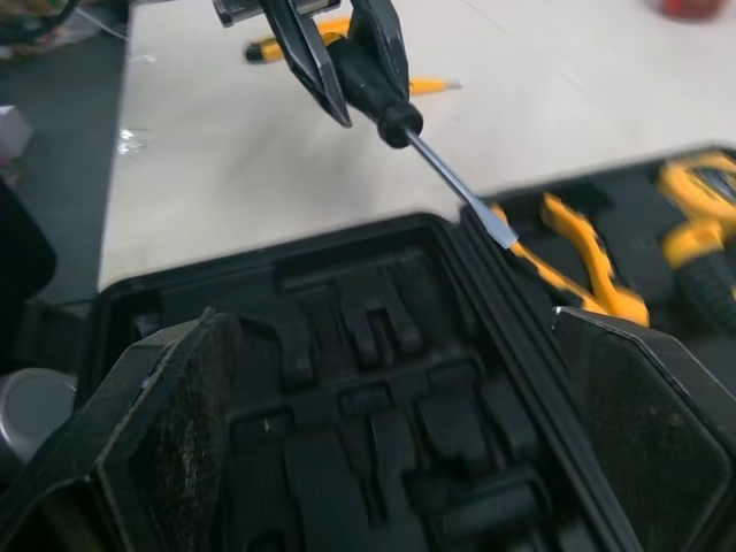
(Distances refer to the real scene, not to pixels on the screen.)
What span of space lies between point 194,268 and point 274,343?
6.3 cm

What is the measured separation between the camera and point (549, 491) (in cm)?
15.9

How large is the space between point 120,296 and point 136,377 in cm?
18.4

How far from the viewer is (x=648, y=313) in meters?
0.209

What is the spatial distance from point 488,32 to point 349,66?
30.4 centimetres

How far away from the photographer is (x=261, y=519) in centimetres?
16.2

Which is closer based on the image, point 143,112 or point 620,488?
point 620,488

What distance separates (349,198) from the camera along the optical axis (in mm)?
292

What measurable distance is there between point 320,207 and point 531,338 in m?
0.155

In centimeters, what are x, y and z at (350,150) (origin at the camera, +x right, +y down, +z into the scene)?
(-1.2, -9.4, 32.8)

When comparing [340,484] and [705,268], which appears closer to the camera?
[340,484]

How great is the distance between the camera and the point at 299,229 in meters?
0.275

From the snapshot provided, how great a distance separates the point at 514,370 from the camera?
18.5 centimetres

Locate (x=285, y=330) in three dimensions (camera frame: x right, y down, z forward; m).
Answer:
(-0.038, 0.024, 0.214)

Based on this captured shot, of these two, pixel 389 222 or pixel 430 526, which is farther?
pixel 389 222

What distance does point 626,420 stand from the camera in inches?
2.90

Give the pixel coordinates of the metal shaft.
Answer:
[455, 184]

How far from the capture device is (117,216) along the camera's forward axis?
0.991 feet
